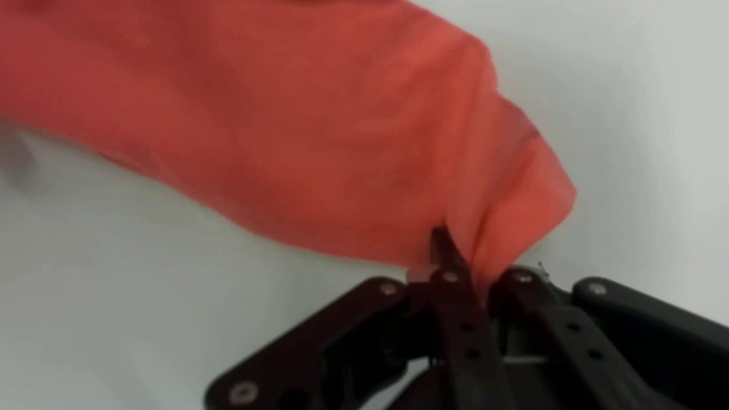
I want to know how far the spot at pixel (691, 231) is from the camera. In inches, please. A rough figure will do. I'd say 7 in.
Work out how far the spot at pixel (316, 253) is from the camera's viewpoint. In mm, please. 184 mm from the camera.
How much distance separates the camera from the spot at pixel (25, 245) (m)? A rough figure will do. Somewhere near 0.19 m.
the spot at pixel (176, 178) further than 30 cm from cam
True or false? false
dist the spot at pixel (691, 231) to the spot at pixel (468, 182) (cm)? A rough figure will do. About 10 cm.
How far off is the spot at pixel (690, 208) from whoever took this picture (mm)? I'd estimate 171 mm.
